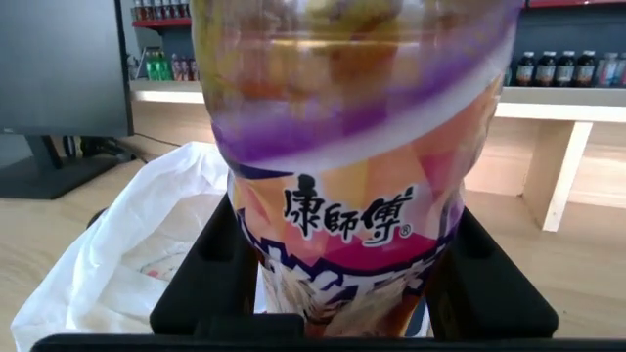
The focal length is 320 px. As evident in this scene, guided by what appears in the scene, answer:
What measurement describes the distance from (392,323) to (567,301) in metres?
0.357

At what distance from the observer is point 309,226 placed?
0.069 metres

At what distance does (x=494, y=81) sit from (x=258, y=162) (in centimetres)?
4.8

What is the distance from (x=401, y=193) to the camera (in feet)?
0.213

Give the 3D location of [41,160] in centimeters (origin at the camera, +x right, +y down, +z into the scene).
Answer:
(-56.8, -3.7, 67.6)

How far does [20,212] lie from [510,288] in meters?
0.724

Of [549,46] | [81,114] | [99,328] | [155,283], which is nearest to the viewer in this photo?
[99,328]

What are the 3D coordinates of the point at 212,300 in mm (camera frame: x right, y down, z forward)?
(-22, 27, 71)

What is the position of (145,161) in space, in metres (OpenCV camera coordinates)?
(-0.384, -0.038, 0.742)

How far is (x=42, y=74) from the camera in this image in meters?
0.599

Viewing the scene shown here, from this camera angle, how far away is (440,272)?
0.088 metres

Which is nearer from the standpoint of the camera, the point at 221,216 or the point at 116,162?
the point at 221,216

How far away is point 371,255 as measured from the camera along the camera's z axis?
72 mm

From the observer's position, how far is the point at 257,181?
69mm

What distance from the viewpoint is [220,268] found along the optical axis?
0.079m

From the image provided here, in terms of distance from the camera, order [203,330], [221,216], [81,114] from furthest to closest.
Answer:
[81,114]
[221,216]
[203,330]

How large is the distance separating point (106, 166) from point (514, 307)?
0.802 meters

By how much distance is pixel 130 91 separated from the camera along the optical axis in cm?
59.8

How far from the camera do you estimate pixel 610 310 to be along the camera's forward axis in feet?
1.075

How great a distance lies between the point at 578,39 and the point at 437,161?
1717 millimetres

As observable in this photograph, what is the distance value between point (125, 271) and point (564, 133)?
0.571m

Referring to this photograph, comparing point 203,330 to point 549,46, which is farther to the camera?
point 549,46

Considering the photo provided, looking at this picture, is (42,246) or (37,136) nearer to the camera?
(42,246)
